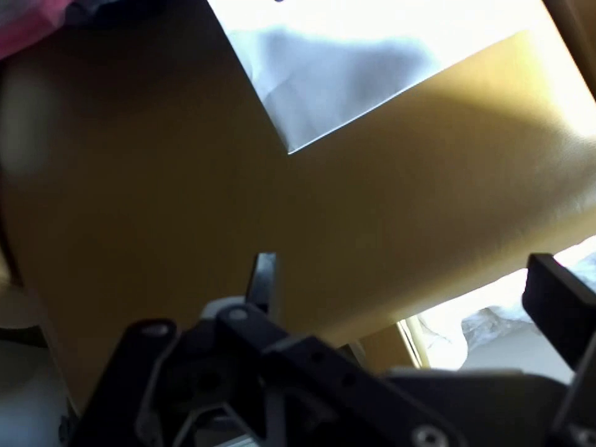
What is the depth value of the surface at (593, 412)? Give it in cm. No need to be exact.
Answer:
Around 7 centimeters.
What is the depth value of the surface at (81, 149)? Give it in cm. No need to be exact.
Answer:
Around 47 centimeters.
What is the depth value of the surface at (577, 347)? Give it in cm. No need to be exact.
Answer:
Around 13 centimeters.
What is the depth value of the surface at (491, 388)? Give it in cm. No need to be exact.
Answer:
Around 9 centimeters.
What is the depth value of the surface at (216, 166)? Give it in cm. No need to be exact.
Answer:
Around 42 centimeters.
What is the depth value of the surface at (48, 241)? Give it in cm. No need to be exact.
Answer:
Around 48 centimeters.
